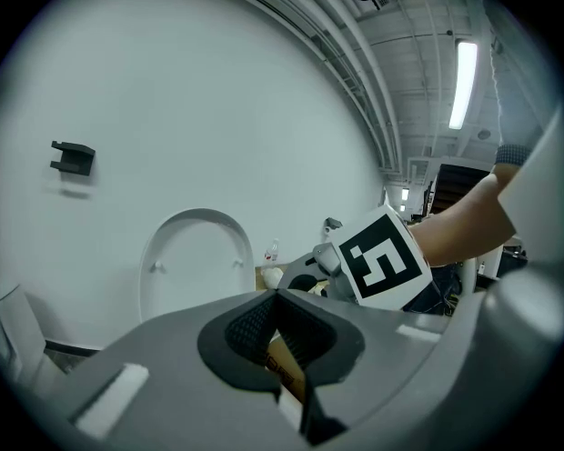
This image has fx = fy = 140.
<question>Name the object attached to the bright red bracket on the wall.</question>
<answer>The bracket on the wall is black, not red, and nothing appears to be attached to it.</answer>
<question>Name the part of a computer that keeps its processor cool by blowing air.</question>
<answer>The cooling fan</answer>
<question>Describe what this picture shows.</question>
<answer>A fisheye view past grey gripper jaws shows a raised white toilet lid against a plain wall, with a black-and-white square marker and a person's arm on the right.</answer>
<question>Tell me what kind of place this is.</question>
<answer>It's an indoor space with a mock bathroom setup, a pale wall and exposed ceiling pipes.</answer>
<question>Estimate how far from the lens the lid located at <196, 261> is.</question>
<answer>approx. 35.8 cm</answer>
